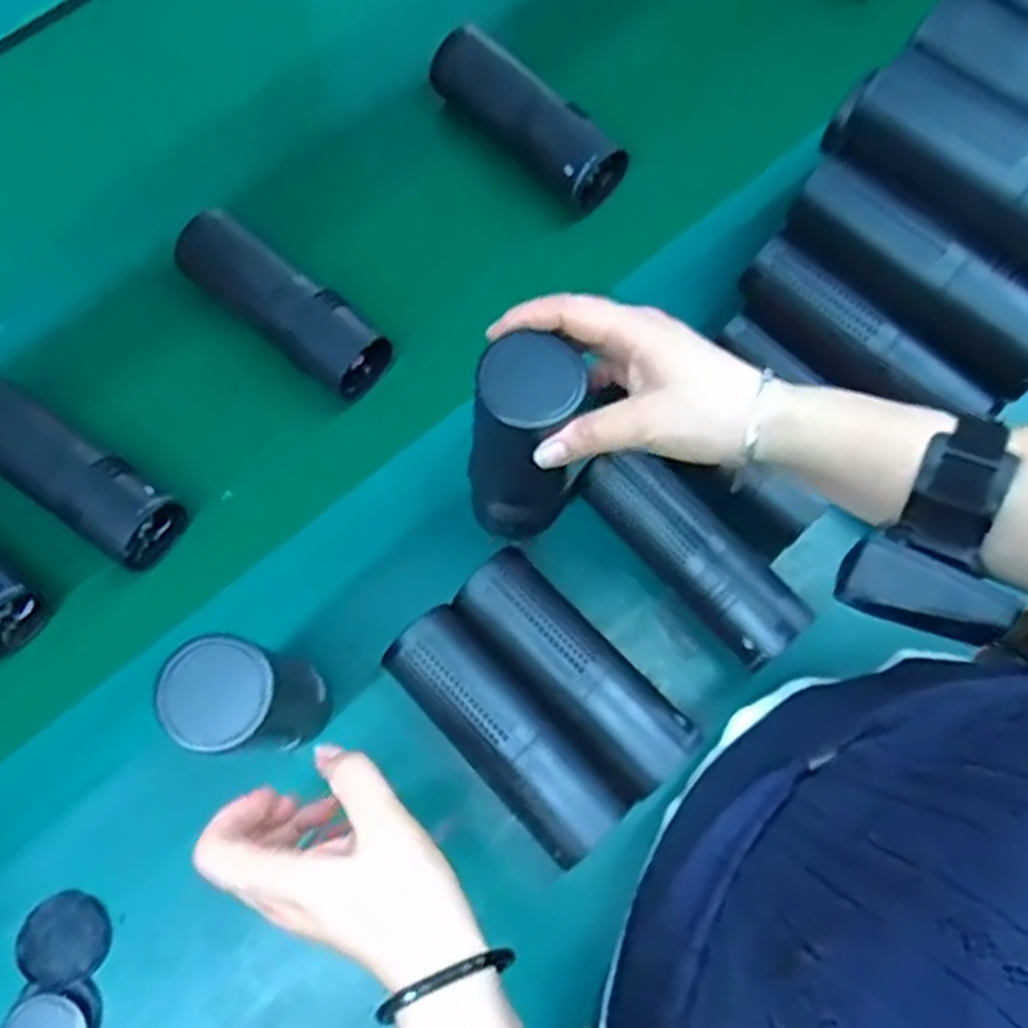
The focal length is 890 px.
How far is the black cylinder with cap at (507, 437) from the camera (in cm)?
48.9
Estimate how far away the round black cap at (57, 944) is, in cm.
52.2
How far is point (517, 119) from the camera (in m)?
0.645
